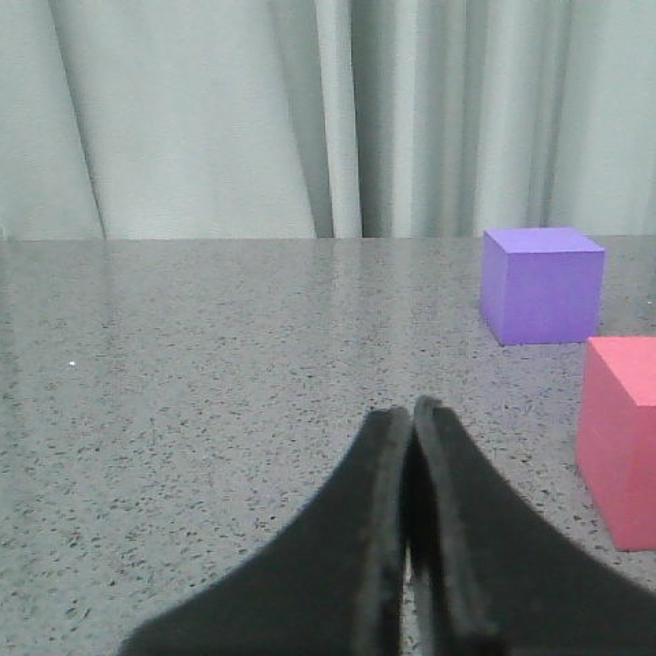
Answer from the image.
Query: Gust hitting the purple cube seen at (541, 272) on its outward-facing side: would it move left or right in the photo?
Result: Left
Query: If you cut the picture in two and binned the half without the purple cube seen at (541, 272), which half, left or right, did you bin?
Result: Left
